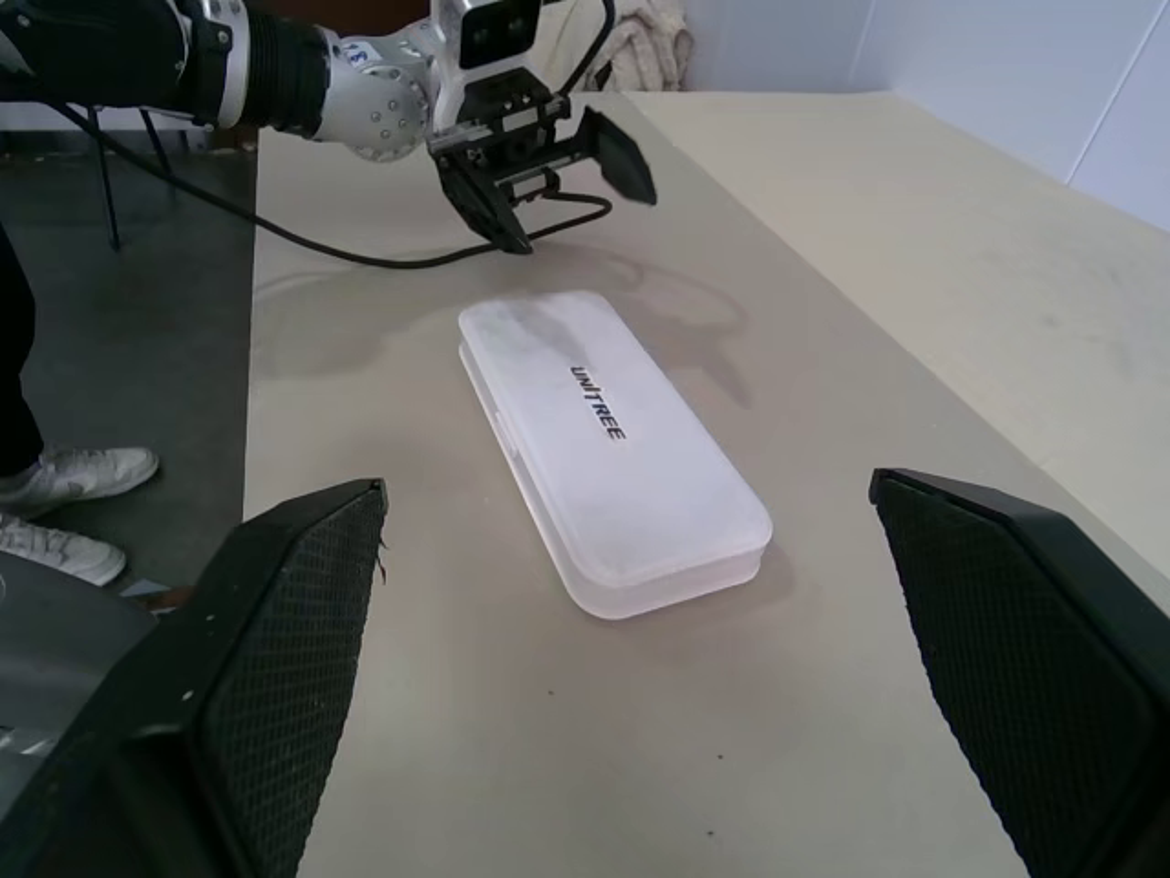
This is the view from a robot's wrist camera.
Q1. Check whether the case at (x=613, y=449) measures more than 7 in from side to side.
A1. nope

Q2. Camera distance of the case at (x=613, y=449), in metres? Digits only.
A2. 0.333

